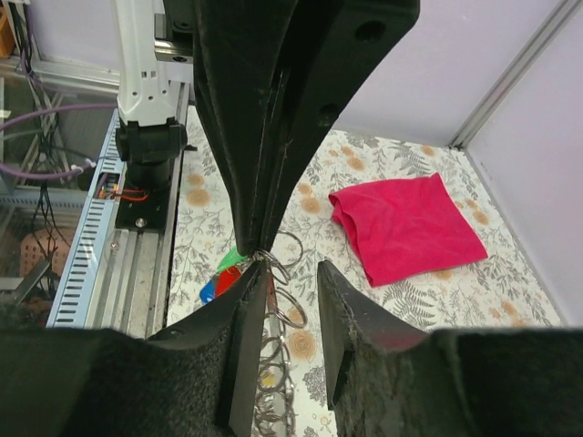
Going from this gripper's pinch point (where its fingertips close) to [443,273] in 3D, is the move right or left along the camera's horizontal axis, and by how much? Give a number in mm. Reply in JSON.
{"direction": "right", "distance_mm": 272}

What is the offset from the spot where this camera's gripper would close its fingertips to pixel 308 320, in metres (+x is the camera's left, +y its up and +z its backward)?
(-0.020, -0.124, -0.368)

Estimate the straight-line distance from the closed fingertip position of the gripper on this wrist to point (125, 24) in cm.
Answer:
36.3

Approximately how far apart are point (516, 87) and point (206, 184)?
0.753m

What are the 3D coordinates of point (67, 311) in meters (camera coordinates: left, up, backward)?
(0.278, -0.109, -0.432)

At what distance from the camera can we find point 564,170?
2.336 feet

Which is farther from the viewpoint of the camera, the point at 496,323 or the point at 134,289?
the point at 496,323

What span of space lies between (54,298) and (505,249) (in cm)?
80.4

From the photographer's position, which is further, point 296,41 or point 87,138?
point 87,138

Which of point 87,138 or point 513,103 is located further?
point 513,103

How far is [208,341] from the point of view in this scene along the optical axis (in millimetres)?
66

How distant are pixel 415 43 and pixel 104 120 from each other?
2.136 feet

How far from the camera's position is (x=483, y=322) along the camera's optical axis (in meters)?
0.606

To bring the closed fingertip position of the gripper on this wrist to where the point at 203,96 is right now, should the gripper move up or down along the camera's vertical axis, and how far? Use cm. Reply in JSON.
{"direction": "up", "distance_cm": 7.0}

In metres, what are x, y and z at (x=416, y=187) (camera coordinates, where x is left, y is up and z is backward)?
(-0.260, 0.076, -0.758)

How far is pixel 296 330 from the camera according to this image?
0.503 meters

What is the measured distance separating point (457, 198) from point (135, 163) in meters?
0.668

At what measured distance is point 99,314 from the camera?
440 millimetres

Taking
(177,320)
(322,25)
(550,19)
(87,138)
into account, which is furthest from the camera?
(550,19)

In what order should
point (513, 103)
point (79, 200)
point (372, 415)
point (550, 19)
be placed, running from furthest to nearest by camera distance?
point (513, 103) → point (550, 19) → point (79, 200) → point (372, 415)

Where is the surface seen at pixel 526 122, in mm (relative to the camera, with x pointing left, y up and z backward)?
(-528, 229, -804)

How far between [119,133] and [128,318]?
0.240m

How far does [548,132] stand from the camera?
74.9 centimetres

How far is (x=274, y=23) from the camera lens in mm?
85

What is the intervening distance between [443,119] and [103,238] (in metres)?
0.844

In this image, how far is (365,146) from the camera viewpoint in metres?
0.826

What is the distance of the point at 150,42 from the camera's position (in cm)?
39.1
